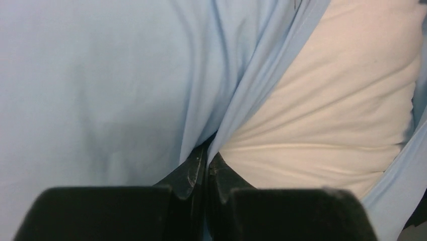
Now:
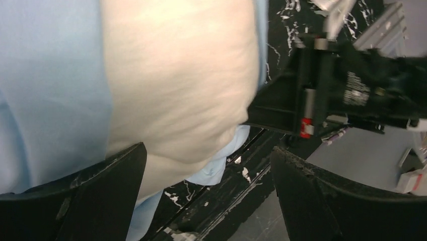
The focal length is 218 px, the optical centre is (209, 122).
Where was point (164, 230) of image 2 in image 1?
out of view
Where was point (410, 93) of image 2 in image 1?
moved
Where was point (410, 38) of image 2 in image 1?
out of view
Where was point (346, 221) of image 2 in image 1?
on the gripper
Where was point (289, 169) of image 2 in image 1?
on the gripper
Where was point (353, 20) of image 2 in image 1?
out of view
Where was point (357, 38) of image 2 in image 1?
out of view
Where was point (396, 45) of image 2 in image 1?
out of view
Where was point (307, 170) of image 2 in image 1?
on the gripper
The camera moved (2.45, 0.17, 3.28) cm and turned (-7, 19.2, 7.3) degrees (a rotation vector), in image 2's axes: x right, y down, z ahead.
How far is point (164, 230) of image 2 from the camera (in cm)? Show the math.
Same point in image 1: out of view, so can't triangulate
Estimated depth ≈ 35.3 cm
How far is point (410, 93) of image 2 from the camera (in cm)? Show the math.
Same point in image 1: it moved, so can't triangulate
Estimated depth ≈ 17.8 cm
